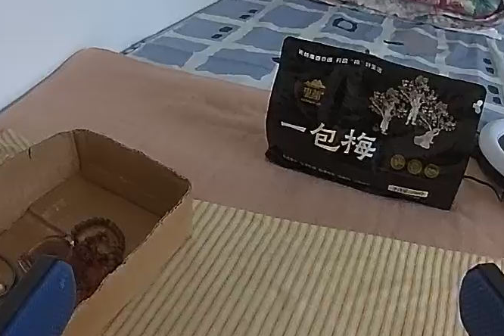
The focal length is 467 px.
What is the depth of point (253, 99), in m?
0.69
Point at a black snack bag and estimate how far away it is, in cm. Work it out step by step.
Pixel: (373, 125)
Endpoints: (270, 95), (475, 152)
Size in the image = √((475 - 270)² + (152 - 95)²) = 213 px
Physical size ≈ 24.3 cm
Depth = focal length × physical size / size in the image = 467 × 24.3 / 213 = 53.3 cm
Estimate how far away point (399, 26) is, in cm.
113.6
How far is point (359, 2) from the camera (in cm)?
121.2
